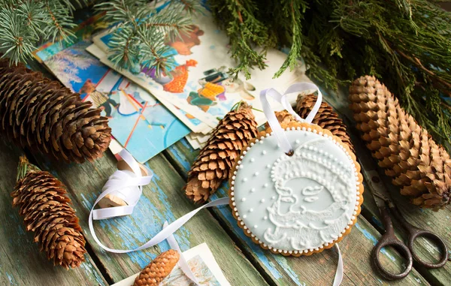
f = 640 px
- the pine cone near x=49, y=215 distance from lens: 40 centimetres.
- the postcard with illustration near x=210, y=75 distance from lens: 49 centimetres.
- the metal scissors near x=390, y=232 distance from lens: 42 centimetres.
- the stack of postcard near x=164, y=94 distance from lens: 48 centimetres.
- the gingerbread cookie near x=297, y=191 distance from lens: 40 centimetres.
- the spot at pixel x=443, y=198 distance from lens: 40 centimetres.
